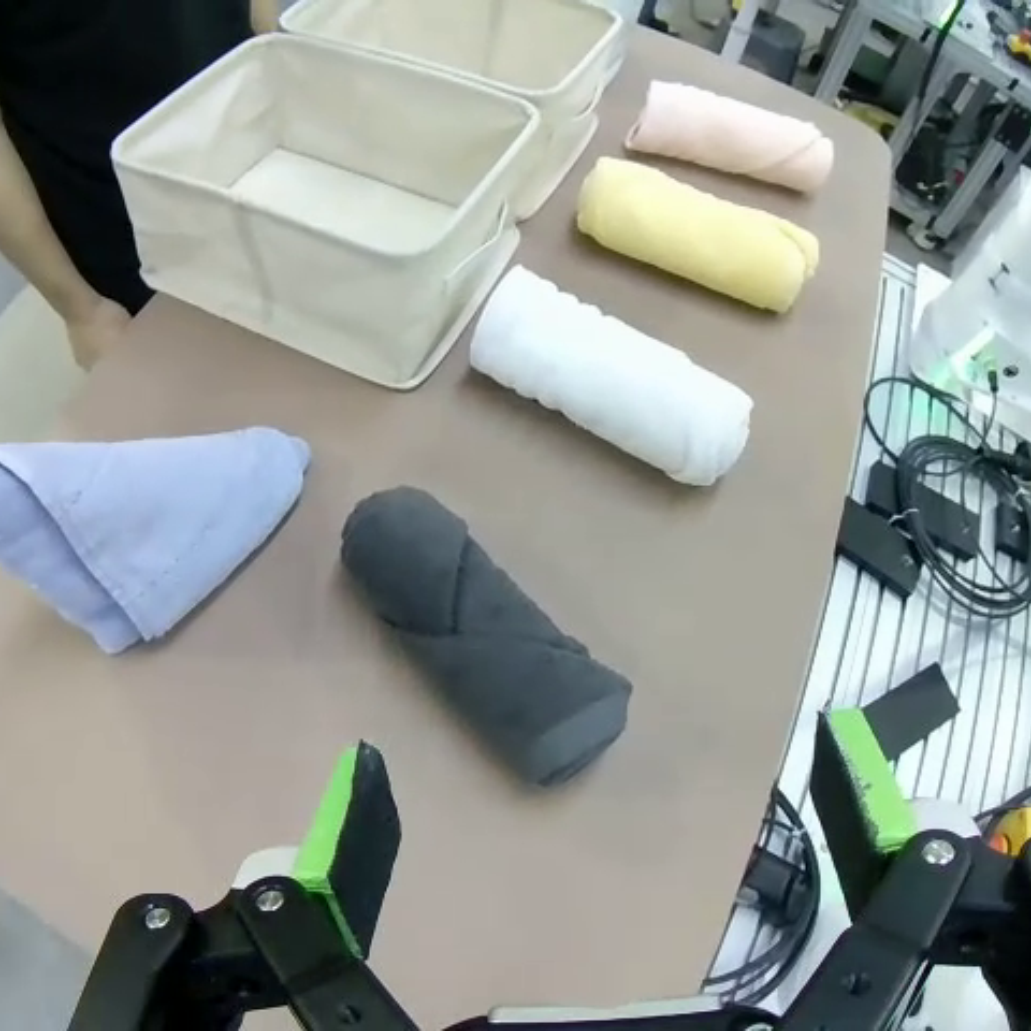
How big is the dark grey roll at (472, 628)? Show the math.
Actual span ≈ 20.8 cm
Edge pixels: (353, 509), (599, 755)
Span in pixels = √((599 - 353)² + (755 - 509)²) = 348 px
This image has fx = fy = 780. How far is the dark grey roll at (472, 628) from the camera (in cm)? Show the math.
Depth = focal length × actual span / span in pixels = 780 × 20.8 / 348 = 46.6 cm
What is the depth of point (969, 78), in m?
1.961
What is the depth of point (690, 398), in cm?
53.2
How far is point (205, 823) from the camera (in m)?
0.429
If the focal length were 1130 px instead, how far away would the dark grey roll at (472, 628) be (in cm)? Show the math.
Depth = focal length × actual span / span in pixels = 1130 × 20.8 / 348 = 67.5 cm
